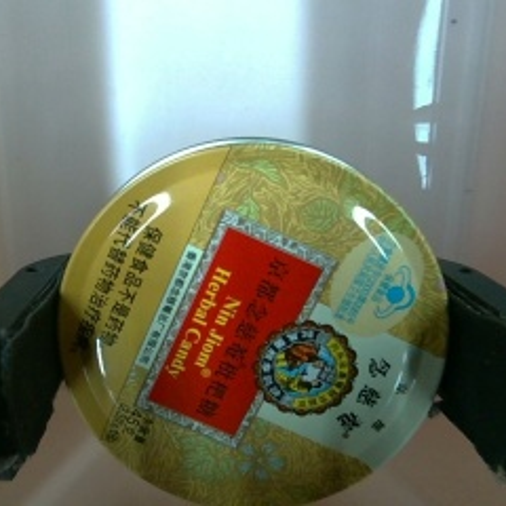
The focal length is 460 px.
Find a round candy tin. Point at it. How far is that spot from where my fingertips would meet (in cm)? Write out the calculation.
Where the fingertips would meet: pixel (235, 279), depth ≈ 11.2 cm
Round candy tin: pixel (254, 321), depth ≈ 6.9 cm
Forward = object depth - fingertip depth = 6.9 - 11.2 = -4.3 cm
Right of the fingertips ≈ -0.1 cm
Down from the fingertips ≈ 0.4 cm
Total distance = √(forward² + right² + down²) = √((-4.3)² + (-0.1)² + 0.4²) = 4.3 cm
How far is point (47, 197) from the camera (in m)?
0.14
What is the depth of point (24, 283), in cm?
8.0
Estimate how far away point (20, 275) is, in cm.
8.3
